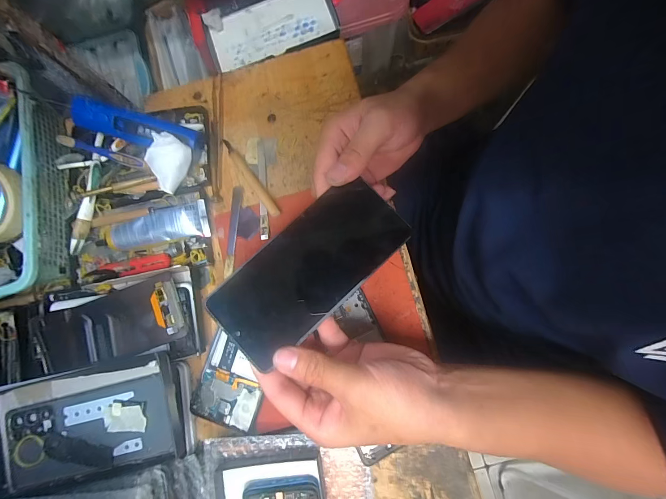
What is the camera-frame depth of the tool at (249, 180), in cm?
37.0
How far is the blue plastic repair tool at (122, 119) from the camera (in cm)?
35.5
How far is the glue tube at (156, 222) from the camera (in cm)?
36.1
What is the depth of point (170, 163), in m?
0.33
